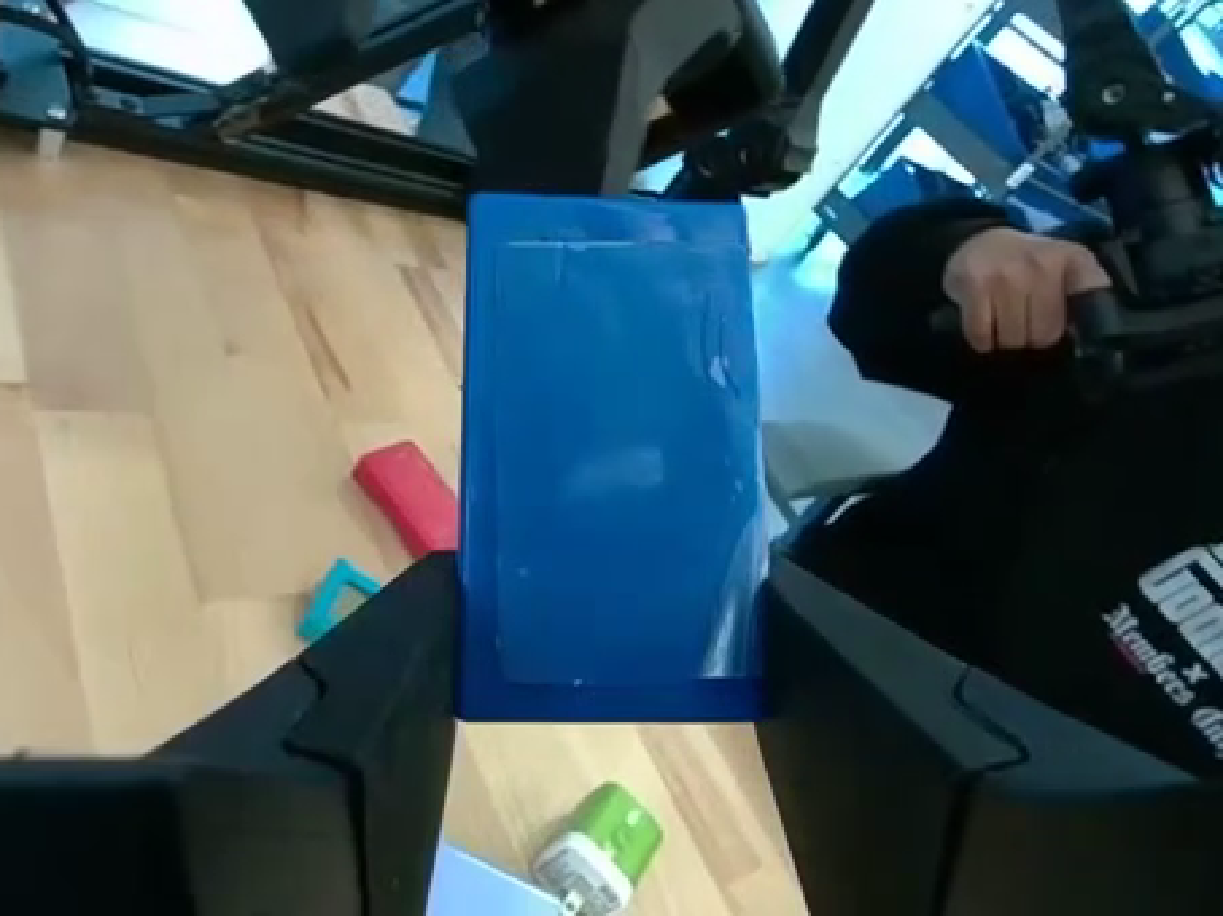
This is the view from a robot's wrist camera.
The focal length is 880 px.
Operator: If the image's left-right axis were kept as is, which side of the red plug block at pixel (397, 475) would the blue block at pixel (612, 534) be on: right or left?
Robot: right
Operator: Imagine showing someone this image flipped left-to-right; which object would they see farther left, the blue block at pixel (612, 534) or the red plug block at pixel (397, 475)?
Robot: the blue block
